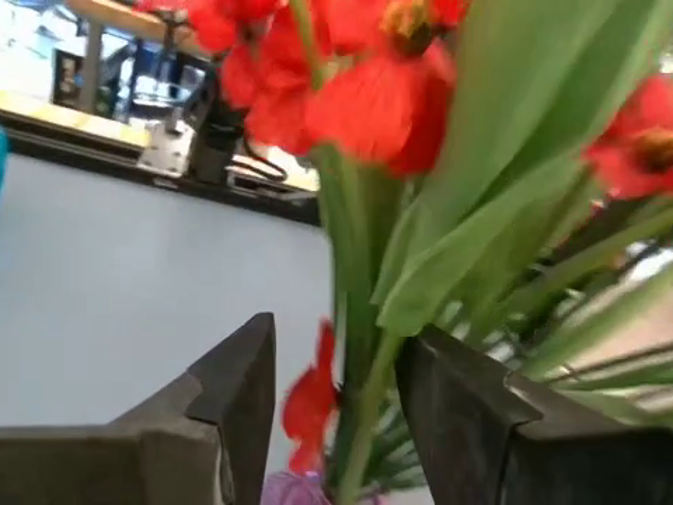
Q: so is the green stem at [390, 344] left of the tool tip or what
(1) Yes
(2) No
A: 2
